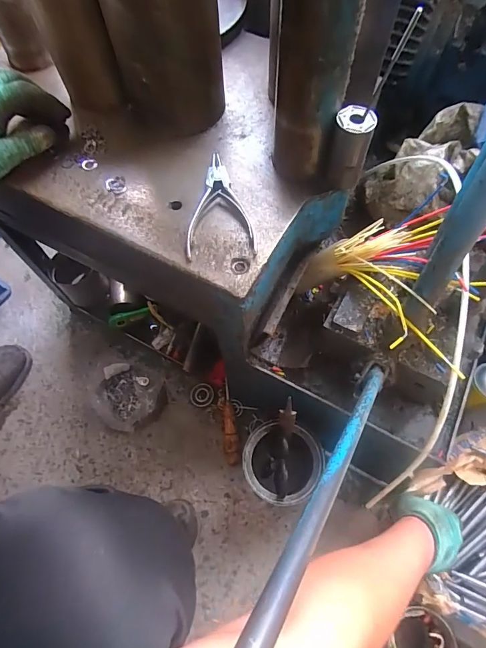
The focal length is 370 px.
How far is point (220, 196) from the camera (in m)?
0.390
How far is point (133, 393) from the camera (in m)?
0.674
